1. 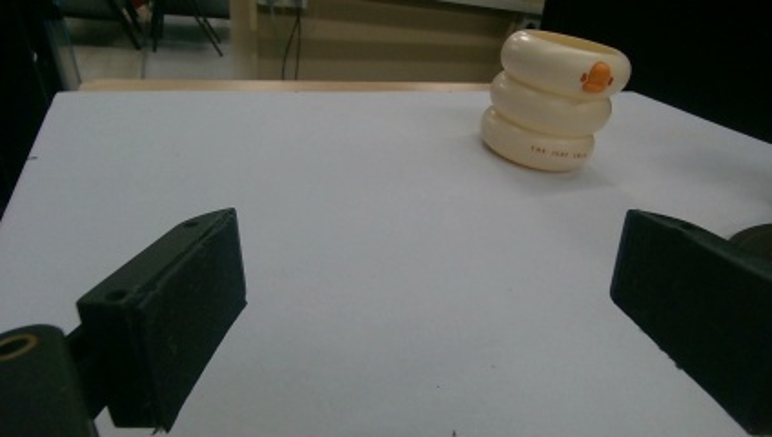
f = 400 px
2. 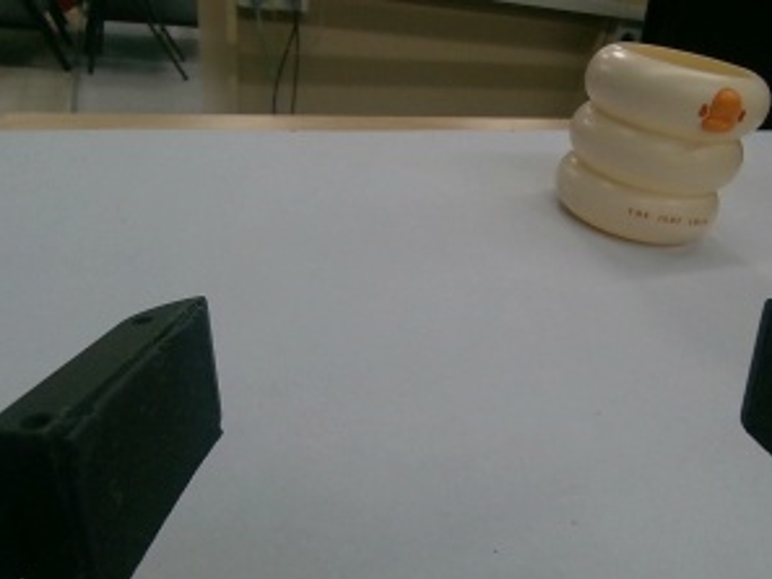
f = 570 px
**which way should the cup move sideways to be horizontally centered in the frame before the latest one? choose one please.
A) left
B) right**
A) left

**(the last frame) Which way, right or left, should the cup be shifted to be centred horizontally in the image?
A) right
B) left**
B) left

